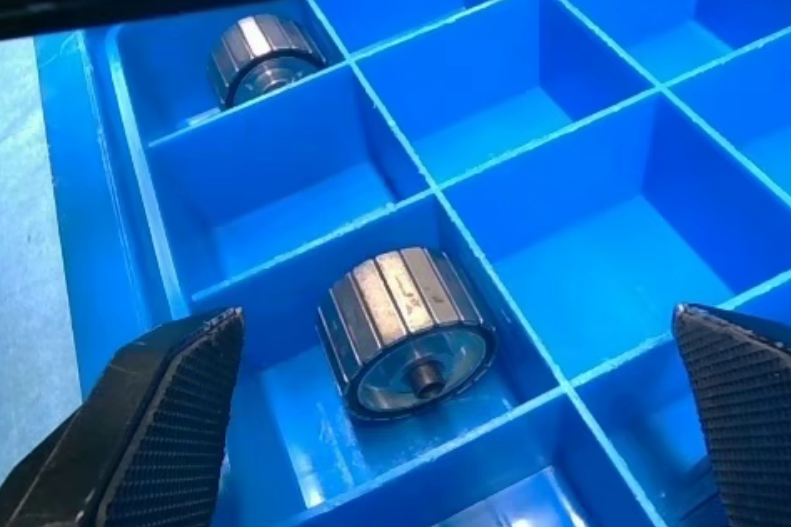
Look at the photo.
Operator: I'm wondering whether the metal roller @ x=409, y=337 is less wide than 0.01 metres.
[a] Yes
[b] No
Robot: b
